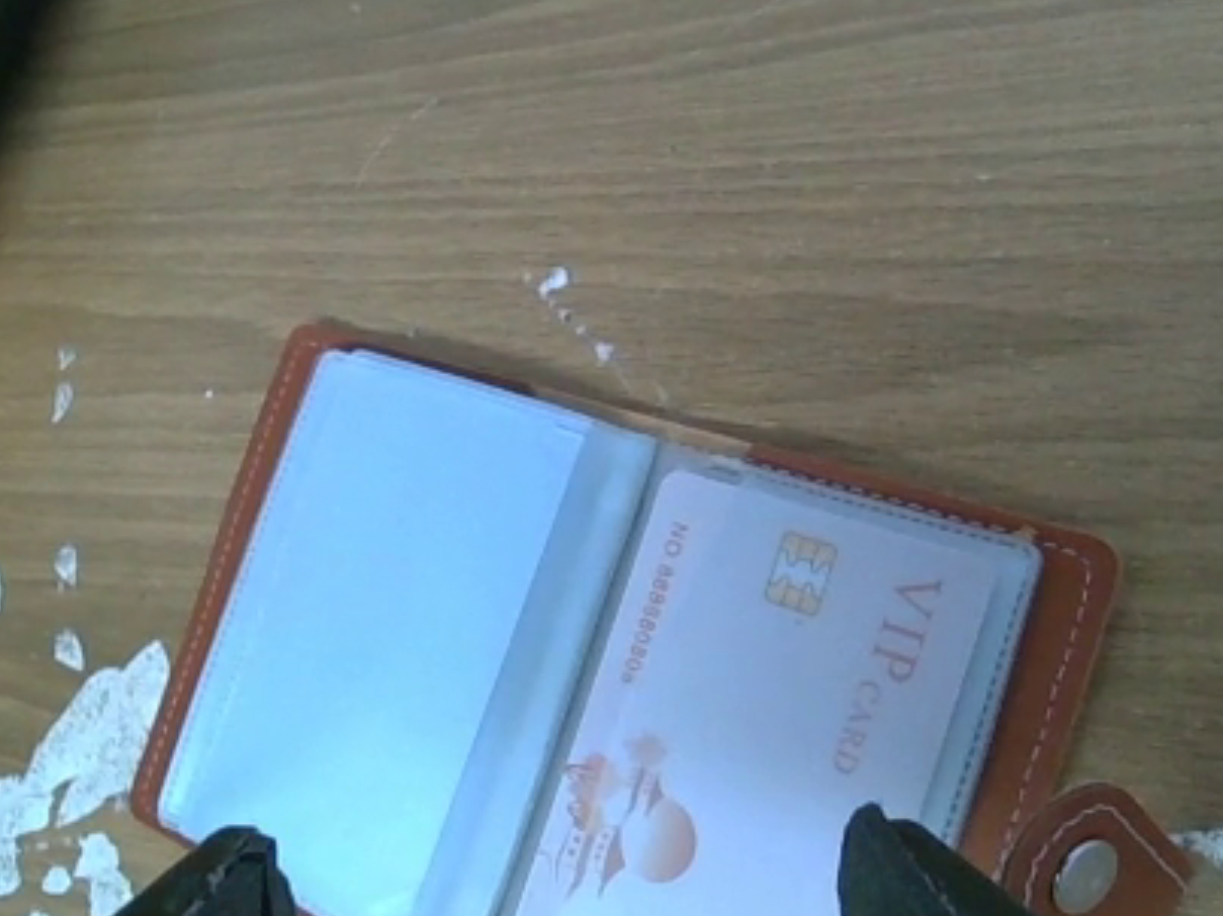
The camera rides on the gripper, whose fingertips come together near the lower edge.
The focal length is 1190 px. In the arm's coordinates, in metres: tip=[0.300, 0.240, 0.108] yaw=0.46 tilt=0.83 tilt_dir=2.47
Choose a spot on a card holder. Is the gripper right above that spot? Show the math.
Card holder: at (553, 677)
Where the gripper would land: (827, 857)
Error right in the image ≈ -0.043 m
Error up in the image ≈ 0.029 m
Image right, in the arm's axes = (cos(yaw), sin(yaw)) = (cos(0.46), sin(0.46)) = (0.896, 0.444)
Image up, in the arm's axes = (-sin(yaw), cos(yaw)) = (-0.444, 0.896)
Move = error right × image right + error up × image up = -0.043 × (0.896, 0.444) + 0.029 × (-0.444, 0.896) = (-0.051, 0.007) m
Goal = tip + move = (0.300, 0.240) + (-0.051, 0.007) = (0.249, 0.247) m
Distance to move = √((-0.051)² + 0.007²) = 0.051 m
Lined up (within 0.02 m)? 0.051 ≥ 0.02, so no
